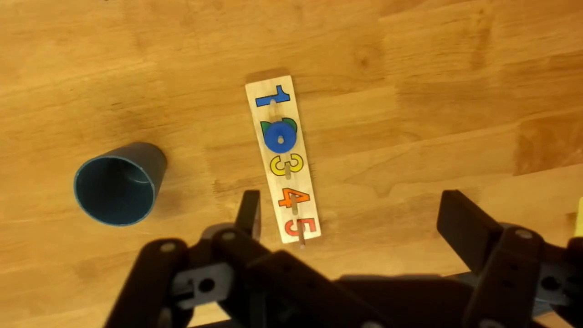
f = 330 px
Operator: Can I get the width of the wooden rack? Answer in inches. A rough figure will do. Leave out the unit.
Robot: 2
Operator: How long would a straight line from the wooden rack located at (x=281, y=183) to the blue disk located at (x=273, y=145) be? Answer in inches. A rough figure will do. Leave out the unit.
Robot: 2
Operator: I want to know how far the wooden rack is from the camera. Answer in inches. A rough figure will do. Leave out the unit.
Robot: 16
